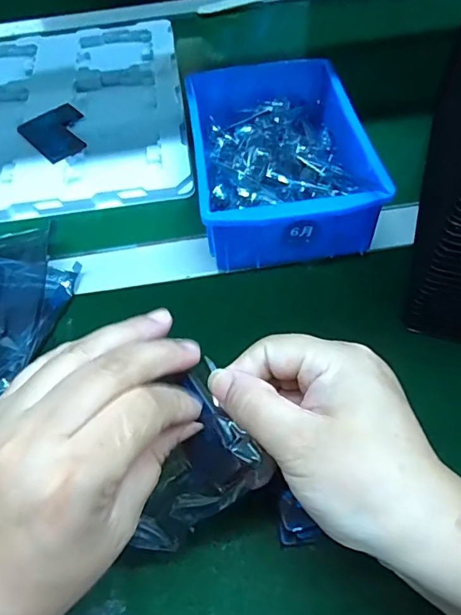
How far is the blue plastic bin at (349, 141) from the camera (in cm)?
41.5
